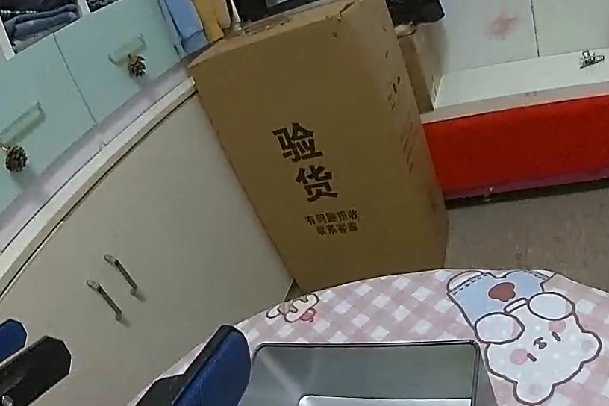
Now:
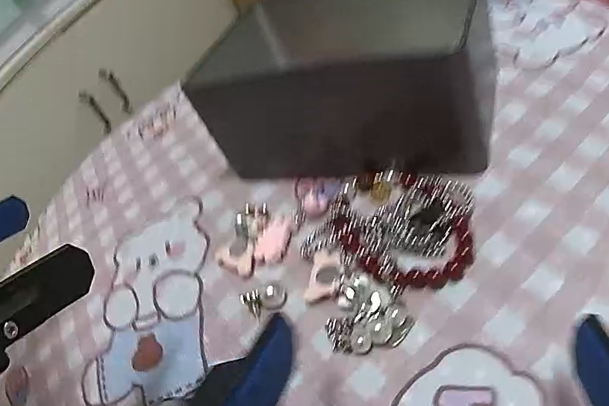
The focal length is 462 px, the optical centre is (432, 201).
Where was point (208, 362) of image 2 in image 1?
out of view
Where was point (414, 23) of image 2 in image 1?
[416, 377]
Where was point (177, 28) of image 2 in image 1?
[178, 205]
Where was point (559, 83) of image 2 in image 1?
out of view
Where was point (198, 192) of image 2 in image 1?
out of view
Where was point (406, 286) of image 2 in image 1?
out of view
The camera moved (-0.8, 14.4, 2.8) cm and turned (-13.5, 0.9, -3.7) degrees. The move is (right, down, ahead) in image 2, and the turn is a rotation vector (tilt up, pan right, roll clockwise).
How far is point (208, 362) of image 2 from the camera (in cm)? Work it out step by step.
Match in image 1: out of view, so can't triangulate
Depth ≈ 17.3 cm
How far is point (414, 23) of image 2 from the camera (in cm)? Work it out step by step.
Match in image 1: (416, 377)
Lens distortion: too large to triangulate
Depth ≈ 25.5 cm
